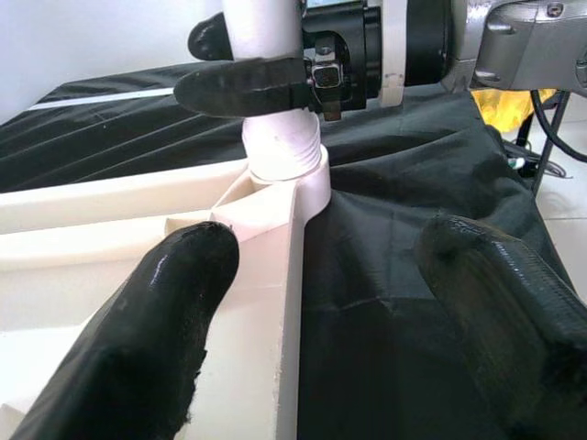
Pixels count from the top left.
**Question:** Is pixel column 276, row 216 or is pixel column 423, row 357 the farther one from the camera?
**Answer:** Pixel column 276, row 216.

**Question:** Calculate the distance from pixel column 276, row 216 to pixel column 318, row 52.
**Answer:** 12.0 cm.

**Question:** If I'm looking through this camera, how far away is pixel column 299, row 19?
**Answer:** 18.9 cm.

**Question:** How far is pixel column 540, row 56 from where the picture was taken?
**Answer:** 17.2 cm.

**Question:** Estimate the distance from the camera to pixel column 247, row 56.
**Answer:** 19.8 cm.

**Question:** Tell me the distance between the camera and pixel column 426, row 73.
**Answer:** 19.3 cm.

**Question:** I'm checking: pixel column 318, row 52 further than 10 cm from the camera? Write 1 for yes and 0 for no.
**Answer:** 1

